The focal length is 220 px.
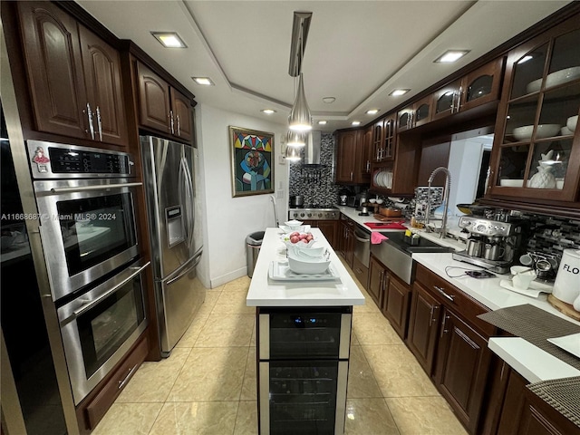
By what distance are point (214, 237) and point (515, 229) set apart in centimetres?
291

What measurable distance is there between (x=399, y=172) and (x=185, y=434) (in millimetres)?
3139

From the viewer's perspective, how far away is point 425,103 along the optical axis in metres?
2.25

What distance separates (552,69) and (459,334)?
1566 millimetres

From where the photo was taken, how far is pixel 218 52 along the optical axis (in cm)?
175

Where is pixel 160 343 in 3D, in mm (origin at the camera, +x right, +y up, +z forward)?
(-1077, -1054, 1869)

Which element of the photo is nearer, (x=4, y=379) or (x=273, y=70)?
(x=4, y=379)

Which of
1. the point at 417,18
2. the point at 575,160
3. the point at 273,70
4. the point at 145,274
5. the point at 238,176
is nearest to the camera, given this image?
the point at 575,160

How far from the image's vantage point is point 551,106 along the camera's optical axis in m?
1.22

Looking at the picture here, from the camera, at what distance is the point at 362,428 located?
1386mm

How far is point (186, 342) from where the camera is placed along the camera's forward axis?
208cm

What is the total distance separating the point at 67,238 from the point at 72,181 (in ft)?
0.92

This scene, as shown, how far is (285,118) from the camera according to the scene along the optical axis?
11.1 feet

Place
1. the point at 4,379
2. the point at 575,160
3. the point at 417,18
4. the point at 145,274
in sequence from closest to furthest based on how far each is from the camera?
1. the point at 4,379
2. the point at 575,160
3. the point at 417,18
4. the point at 145,274

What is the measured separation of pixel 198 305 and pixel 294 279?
5.31ft

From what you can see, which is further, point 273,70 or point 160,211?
point 273,70

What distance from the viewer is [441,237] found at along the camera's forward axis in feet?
7.09

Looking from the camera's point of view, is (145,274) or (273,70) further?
(273,70)

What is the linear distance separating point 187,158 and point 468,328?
2.45 meters

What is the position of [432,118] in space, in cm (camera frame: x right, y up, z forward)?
(136, 95, 214)

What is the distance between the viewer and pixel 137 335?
1656 mm

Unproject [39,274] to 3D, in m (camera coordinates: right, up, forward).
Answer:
(-1.09, -0.25, 0.98)

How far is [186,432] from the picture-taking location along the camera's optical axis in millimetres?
1346
